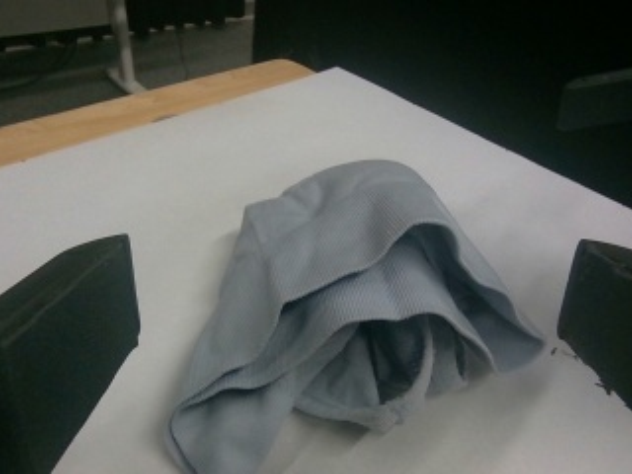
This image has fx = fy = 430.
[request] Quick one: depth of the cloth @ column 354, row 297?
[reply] 182 millimeters
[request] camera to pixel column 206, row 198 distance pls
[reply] 343 millimeters
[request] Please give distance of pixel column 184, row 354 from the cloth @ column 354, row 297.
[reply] 115 millimeters
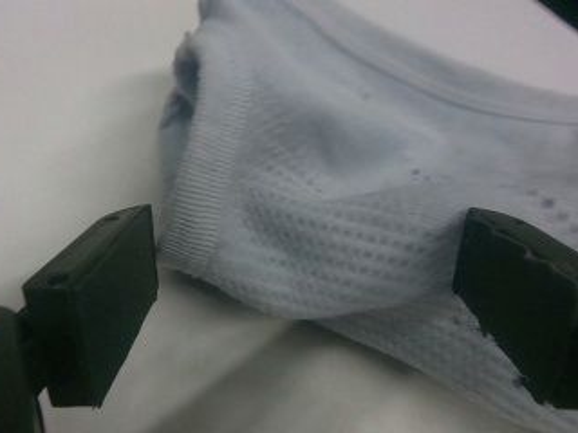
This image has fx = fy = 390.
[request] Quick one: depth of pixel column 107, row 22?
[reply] 178 millimeters
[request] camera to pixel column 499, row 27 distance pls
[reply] 312 millimeters
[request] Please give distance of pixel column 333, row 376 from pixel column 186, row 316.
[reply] 50 millimeters
